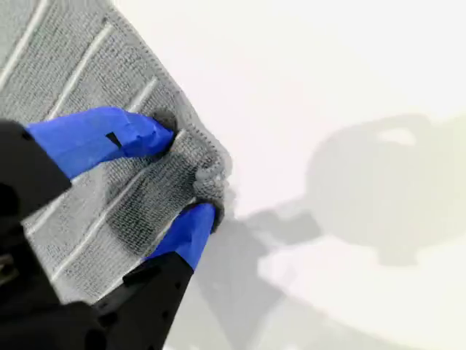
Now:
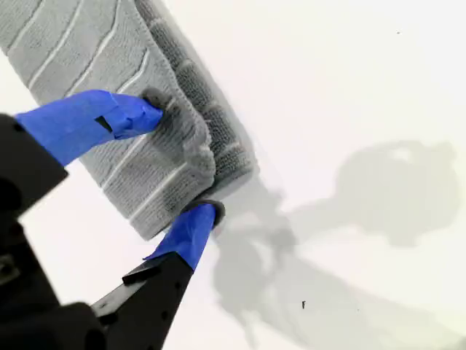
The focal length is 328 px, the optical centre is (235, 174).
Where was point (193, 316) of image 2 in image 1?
out of view
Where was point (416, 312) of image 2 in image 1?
out of view
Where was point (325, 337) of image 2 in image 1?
out of view
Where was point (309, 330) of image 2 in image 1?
out of view
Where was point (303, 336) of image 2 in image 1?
out of view
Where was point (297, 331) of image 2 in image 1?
out of view
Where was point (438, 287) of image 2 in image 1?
out of view
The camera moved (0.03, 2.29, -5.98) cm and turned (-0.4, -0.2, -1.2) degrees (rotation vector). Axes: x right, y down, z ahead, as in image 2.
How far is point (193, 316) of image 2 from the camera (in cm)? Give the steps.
Match in image 1: out of view, so can't triangulate
Depth ≈ 20.8 cm
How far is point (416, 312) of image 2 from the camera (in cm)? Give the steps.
Match in image 1: out of view, so can't triangulate
Depth ≈ 15.5 cm
